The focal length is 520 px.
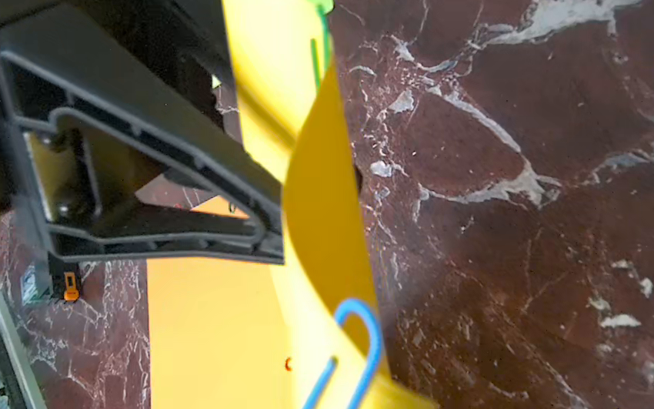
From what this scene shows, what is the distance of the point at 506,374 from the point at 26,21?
0.19 meters

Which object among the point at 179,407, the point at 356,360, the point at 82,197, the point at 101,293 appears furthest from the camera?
the point at 101,293

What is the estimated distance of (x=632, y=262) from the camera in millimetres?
175

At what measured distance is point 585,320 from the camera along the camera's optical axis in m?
0.18

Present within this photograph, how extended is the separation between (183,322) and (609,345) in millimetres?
253

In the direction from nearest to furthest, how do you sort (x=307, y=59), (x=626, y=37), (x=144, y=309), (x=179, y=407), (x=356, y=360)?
(x=356, y=360), (x=307, y=59), (x=626, y=37), (x=179, y=407), (x=144, y=309)

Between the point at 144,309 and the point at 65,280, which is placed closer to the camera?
the point at 144,309

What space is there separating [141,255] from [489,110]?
148 millimetres

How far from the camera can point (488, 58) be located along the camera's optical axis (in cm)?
21.8

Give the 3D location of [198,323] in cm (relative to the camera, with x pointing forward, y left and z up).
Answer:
(33.5, 8.0, -6.7)

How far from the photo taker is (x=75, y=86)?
11.6 cm

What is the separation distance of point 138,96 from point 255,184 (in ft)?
0.11

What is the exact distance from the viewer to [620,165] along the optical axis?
0.18m

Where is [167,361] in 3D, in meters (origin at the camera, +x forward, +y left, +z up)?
(0.352, 0.103, -0.094)

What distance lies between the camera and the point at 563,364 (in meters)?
0.19

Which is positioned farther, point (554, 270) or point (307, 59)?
point (554, 270)

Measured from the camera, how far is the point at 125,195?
0.490ft

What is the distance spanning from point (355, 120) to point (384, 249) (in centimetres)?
6.5

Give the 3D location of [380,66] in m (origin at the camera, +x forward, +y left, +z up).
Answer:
(0.258, -0.027, 0.066)

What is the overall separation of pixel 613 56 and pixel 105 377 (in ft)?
1.27

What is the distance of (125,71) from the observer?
0.12 m

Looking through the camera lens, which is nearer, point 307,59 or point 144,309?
point 307,59

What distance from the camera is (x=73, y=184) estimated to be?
0.14 m
